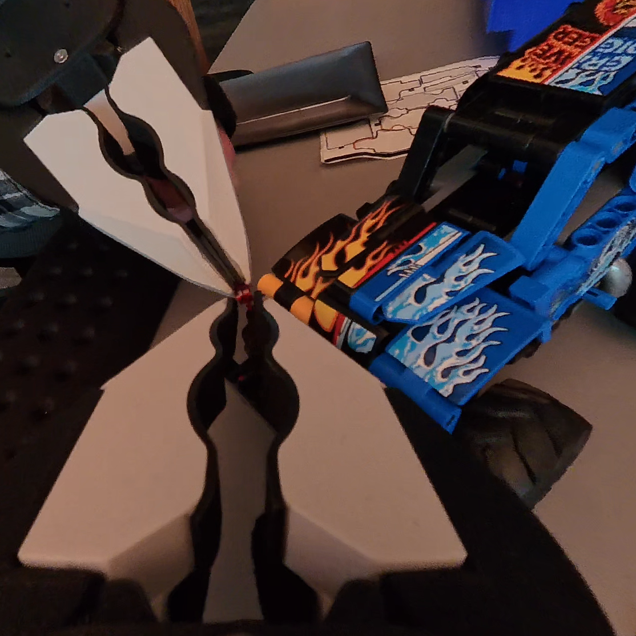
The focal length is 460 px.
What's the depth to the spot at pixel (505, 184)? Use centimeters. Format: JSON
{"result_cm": 15}

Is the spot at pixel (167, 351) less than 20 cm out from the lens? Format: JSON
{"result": true}

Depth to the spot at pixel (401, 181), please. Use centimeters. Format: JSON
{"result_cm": 15}

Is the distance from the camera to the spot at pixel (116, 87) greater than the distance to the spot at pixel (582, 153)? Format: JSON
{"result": true}

